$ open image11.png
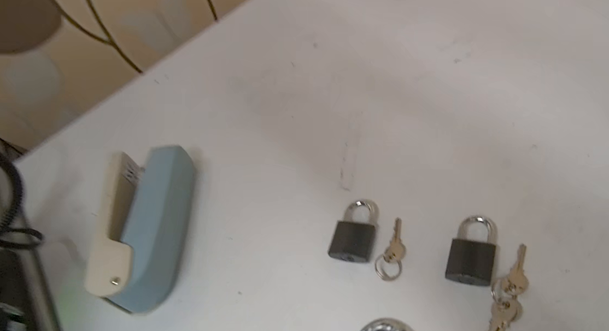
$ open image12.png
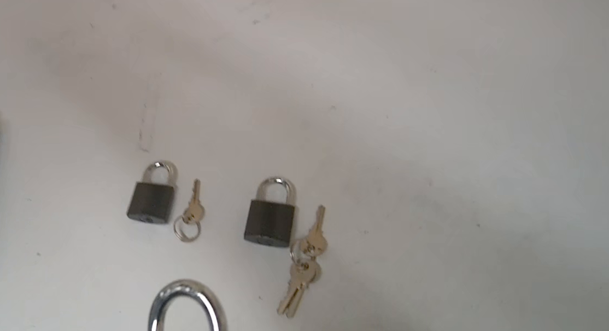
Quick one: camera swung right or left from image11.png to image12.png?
right
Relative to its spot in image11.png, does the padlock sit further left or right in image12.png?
left
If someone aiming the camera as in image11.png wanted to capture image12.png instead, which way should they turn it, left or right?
right
